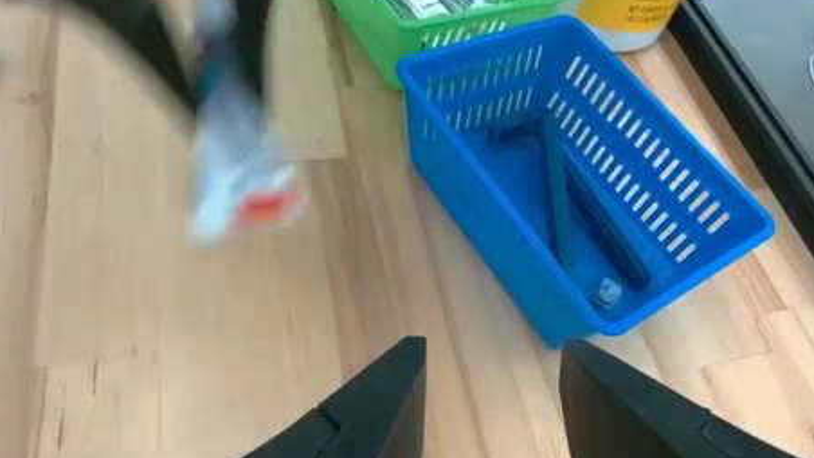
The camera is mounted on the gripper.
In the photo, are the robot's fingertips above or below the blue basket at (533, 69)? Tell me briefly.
In the photo, the robot's fingertips are below the blue basket at (533, 69).
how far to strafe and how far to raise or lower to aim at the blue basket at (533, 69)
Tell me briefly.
It needs 34 mm to the right and 41 mm up.
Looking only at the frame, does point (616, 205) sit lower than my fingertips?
No.
